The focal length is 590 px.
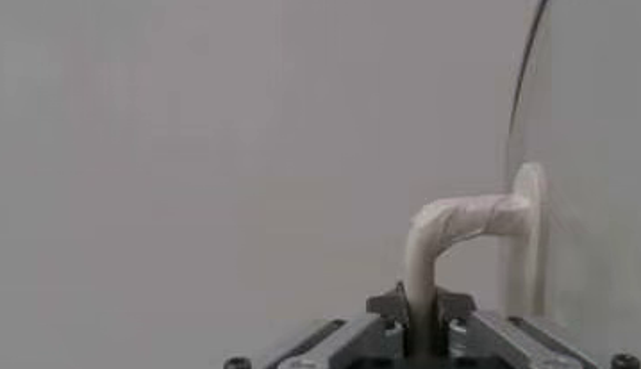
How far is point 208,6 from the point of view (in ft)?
1.838

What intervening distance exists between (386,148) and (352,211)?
6.5 cm

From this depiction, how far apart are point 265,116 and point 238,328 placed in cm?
19.1

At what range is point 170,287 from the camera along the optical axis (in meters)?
0.542

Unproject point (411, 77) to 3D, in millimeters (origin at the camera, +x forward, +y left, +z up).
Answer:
(539, -85, 100)

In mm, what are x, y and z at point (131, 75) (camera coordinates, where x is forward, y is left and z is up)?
(561, 173, 101)

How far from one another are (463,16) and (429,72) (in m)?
0.063

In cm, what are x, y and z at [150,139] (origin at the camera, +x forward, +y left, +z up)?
(55.4, 15.3, 4.1)

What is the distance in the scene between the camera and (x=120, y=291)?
0.545 metres

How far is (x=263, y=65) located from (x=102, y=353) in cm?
29.4

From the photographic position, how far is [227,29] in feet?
1.827

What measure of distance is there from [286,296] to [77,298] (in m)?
0.185

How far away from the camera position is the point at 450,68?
53.6cm

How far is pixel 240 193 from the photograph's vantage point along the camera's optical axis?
54.3cm

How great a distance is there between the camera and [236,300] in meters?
0.536

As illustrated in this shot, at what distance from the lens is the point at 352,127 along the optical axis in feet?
1.772

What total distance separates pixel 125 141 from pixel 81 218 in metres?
0.079

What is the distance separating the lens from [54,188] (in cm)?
55.8
